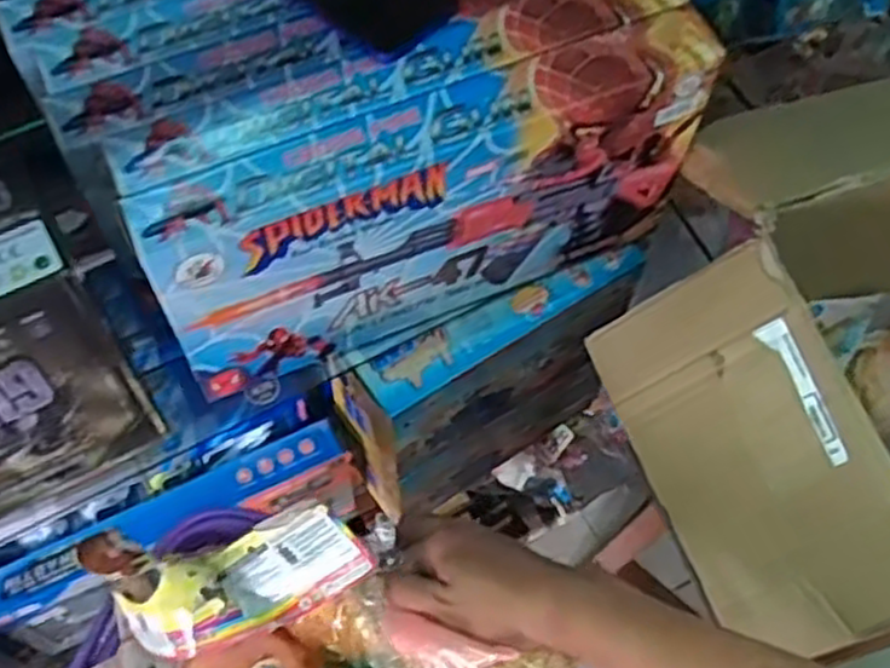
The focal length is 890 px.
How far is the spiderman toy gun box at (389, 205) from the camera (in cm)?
65.4
